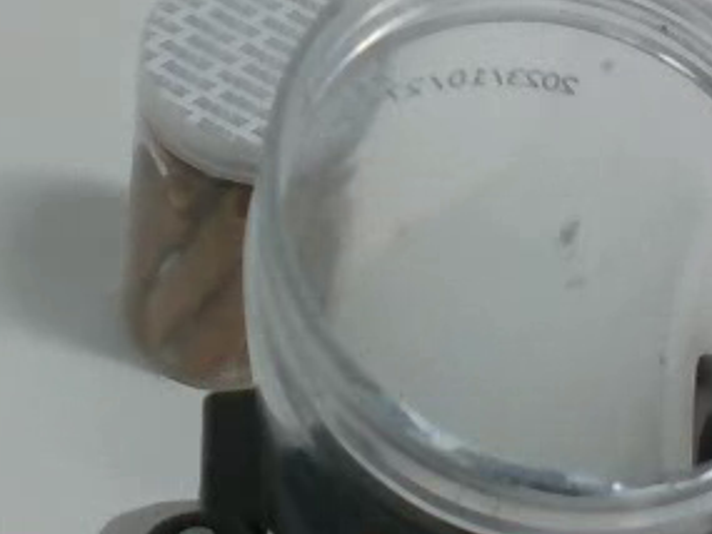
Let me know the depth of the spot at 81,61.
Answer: about 21.1 inches
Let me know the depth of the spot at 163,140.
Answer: about 15.1 inches
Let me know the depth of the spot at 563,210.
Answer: about 7.4 inches
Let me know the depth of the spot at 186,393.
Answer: about 18.2 inches
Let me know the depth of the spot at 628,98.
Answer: about 7.3 inches
